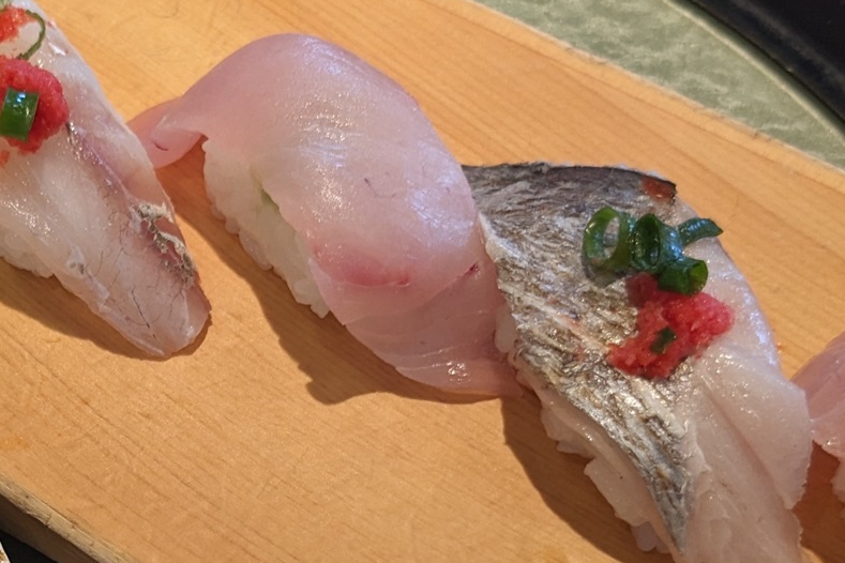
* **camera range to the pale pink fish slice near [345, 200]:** 275 millimeters
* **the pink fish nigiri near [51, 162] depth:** 285 millimeters
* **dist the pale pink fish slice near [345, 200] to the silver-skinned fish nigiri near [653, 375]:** 59 millimeters
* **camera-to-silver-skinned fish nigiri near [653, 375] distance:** 258 millimeters
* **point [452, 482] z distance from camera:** 269 millimeters
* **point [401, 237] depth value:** 271 millimeters
